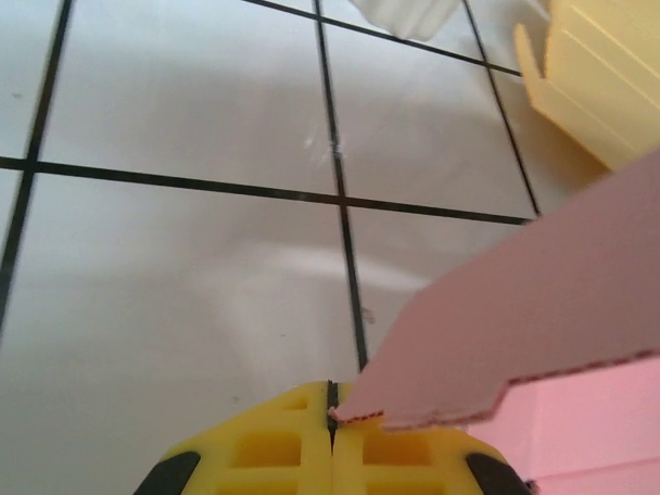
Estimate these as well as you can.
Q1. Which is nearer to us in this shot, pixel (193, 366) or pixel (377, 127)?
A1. pixel (193, 366)

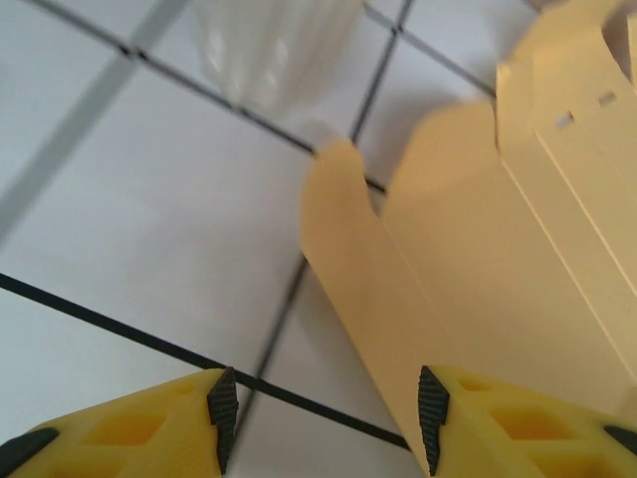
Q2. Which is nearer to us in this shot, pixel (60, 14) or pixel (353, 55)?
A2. pixel (60, 14)

